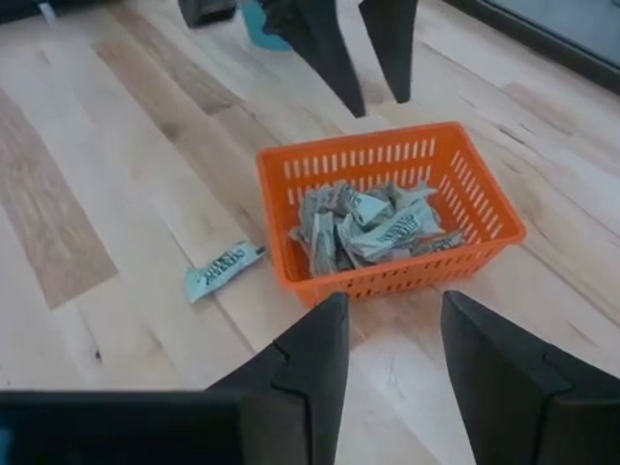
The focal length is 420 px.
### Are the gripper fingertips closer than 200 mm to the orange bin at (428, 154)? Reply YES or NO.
NO.

